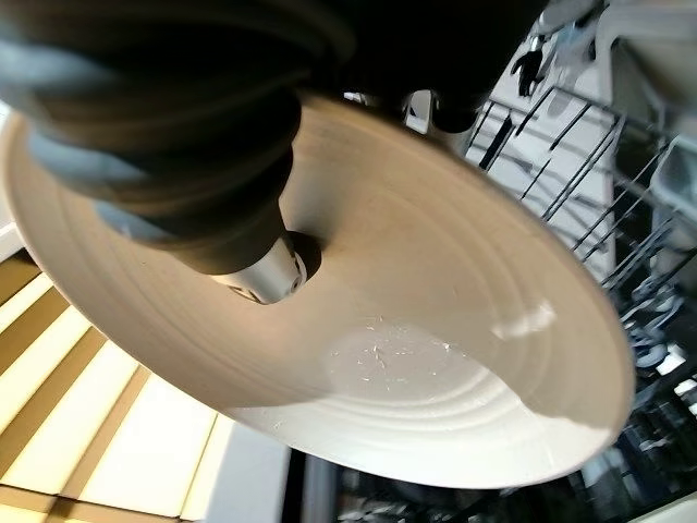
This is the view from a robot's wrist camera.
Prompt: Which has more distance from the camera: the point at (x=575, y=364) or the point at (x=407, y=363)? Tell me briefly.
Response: The point at (x=407, y=363) is farther.

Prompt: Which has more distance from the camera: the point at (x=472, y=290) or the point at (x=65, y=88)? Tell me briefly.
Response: The point at (x=472, y=290) is farther.

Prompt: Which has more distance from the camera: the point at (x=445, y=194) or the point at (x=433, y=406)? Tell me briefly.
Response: The point at (x=433, y=406) is farther.

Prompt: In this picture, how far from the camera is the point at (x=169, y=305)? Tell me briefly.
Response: Roughly 16 cm from the viewpoint.

